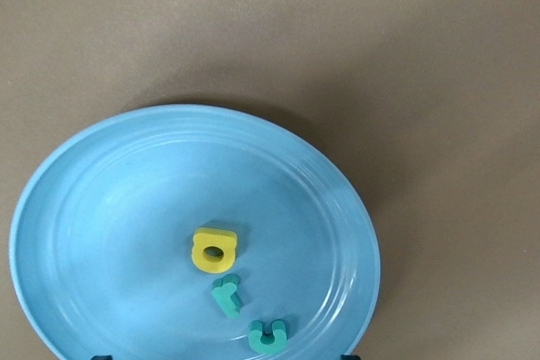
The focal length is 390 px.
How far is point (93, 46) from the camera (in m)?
0.182
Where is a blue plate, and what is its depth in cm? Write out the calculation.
Position in the image: (101, 245)
Endpoints: (10, 233), (378, 286)
Size in the image = √((378 − 10)² + (286 − 233)²) = 372 px
Physical size ≈ 19.3 cm
Distance = focal length × physical size ÷ size in the image = 390 × 19.3 ÷ 372 = 20.2 cm
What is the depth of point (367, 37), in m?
0.180
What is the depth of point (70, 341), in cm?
23.0
